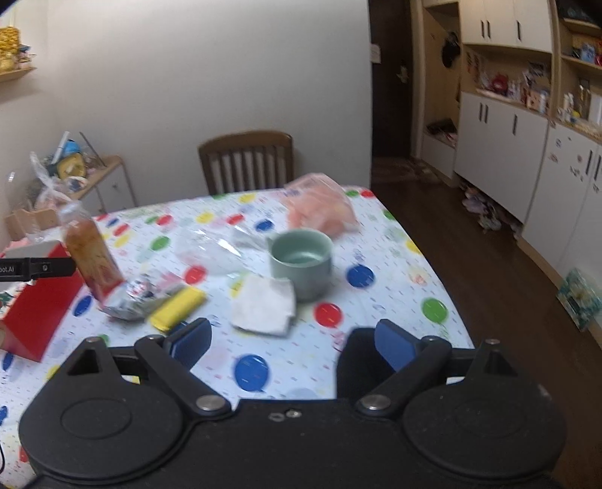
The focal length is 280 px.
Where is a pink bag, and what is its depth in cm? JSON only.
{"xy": [316, 202], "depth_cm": 45.6}
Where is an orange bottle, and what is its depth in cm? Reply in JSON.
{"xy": [84, 243], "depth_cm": 32.5}
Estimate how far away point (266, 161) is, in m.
1.266
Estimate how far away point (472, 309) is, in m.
1.206
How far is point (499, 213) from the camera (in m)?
1.761
